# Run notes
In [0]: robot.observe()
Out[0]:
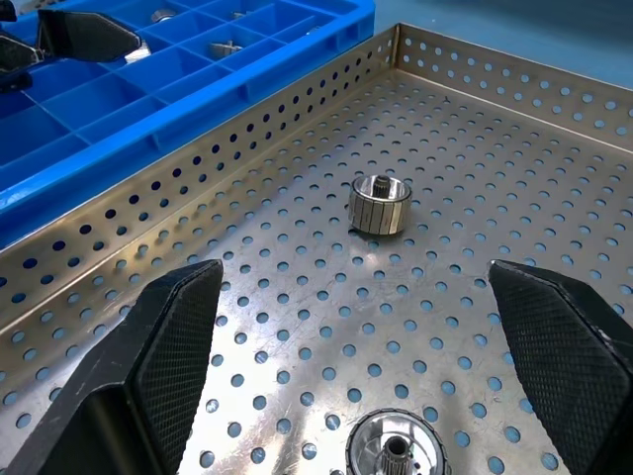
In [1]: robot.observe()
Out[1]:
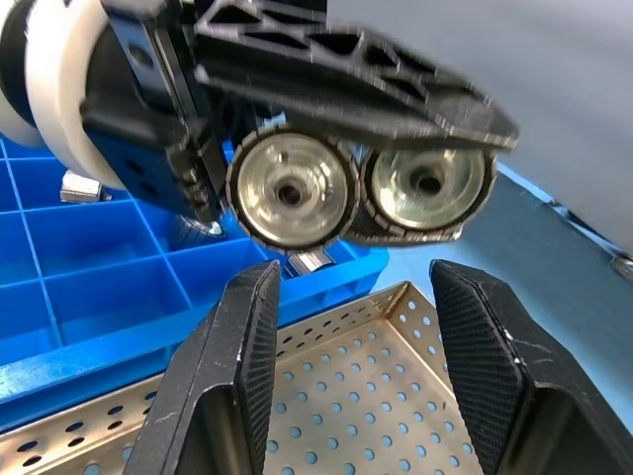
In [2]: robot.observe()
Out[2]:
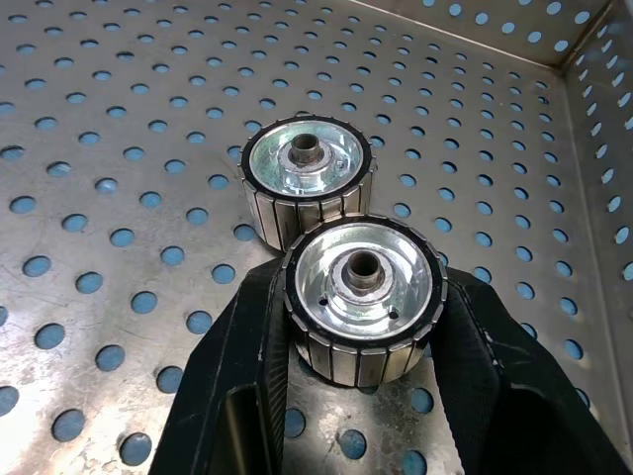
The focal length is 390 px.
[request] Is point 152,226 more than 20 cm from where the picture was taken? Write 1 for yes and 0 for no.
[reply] 0
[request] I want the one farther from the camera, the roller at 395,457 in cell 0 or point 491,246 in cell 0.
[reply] Point 491,246 in cell 0.
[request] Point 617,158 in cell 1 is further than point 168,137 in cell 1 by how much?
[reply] 35.6 cm.
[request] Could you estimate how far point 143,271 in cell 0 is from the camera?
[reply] 22.6 cm.
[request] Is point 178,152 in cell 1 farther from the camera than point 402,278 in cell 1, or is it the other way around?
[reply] Point 402,278 in cell 1.
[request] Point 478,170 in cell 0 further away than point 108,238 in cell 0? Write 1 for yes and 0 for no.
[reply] 1
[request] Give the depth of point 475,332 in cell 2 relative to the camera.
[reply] 6.9 cm.
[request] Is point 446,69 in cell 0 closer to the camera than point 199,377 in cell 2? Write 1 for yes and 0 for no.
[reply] 0
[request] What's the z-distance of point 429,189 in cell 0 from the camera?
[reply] 26.1 cm.
